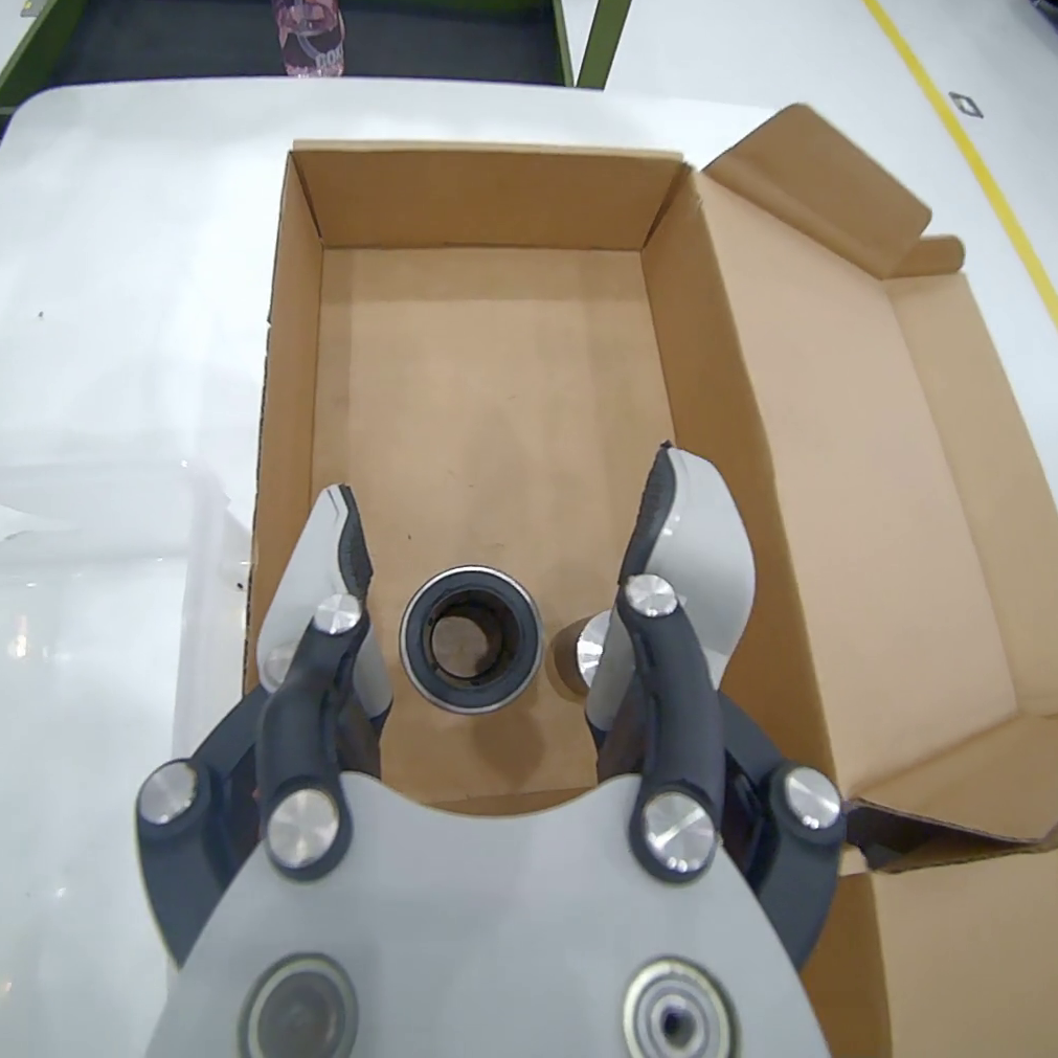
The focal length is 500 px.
To get the black cylindrical bearing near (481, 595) sharp after focusing on the pink bottle near (305, 0), would the focus have to move closer in?
(A) no
(B) yes
B
If a waterline drawn on the image rose steadily from its bottom edge, which of the pink bottle near (305, 0) or the black cylindrical bearing would it reach first?
(A) the pink bottle
(B) the black cylindrical bearing
B
Camera's view: is leftward or rightward the way to push the black cylindrical bearing so it ends up touching the pink bottle near (305, 0)?
(A) rightward
(B) leftward
B
If this photo were rotated a quarter turn clockwise, which part would the pink bottle near (305, 0) end up in, bottom or top?
(A) top
(B) bottom
A
Suppose the pink bottle near (305, 0) and the black cylindrical bearing were shifted, keeping their distances from the camera, so it looked straight through both. Which would be in front, the black cylindrical bearing or the pink bottle near (305, 0)?
(A) the black cylindrical bearing
(B) the pink bottle
A
